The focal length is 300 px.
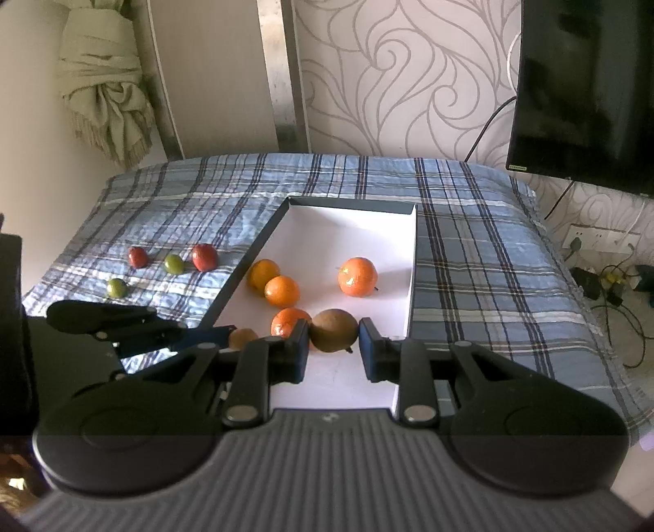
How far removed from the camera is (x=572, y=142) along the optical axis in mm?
464

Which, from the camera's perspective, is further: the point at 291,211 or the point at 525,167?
the point at 525,167

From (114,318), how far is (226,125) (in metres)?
0.60

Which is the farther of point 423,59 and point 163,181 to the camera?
point 163,181

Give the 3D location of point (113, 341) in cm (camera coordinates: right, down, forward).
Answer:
(-13.3, 5.5, 14.4)

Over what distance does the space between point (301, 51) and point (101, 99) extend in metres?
0.48

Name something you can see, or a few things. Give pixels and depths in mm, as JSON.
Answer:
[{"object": "plaid cloth", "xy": [490, 245], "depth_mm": 355}, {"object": "larger brown fruit", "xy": [334, 329], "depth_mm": 134}, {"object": "tray", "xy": [351, 229], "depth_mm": 390}]

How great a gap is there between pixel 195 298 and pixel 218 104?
0.49 metres

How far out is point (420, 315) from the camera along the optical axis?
0.28m

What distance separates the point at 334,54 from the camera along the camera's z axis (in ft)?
1.78

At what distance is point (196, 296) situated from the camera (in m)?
0.33

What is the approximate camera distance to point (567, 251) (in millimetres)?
716

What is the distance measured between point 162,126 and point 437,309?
29.84 inches

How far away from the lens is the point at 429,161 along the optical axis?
0.52 meters

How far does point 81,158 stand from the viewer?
21.08 inches

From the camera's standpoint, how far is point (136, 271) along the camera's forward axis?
1.223ft

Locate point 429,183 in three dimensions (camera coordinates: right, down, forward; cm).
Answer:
(16.3, -11.4, 47.8)

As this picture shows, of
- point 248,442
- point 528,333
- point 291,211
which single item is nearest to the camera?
point 248,442
